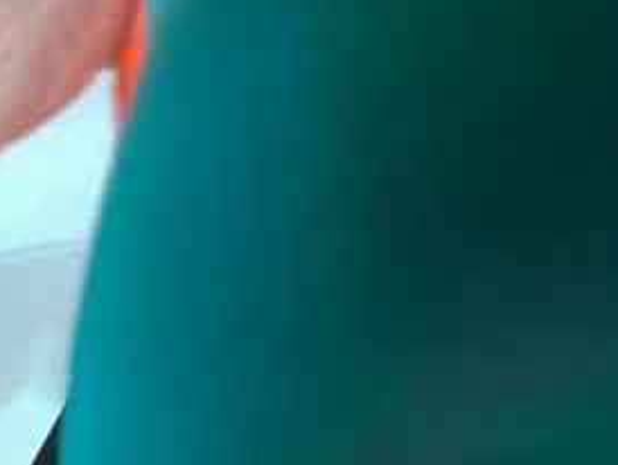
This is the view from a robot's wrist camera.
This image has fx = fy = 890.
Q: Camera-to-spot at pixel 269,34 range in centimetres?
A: Close to 4.8 cm.
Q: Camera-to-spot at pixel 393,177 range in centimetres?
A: Close to 5.0 cm.
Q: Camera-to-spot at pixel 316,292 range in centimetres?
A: Close to 5.1 cm.
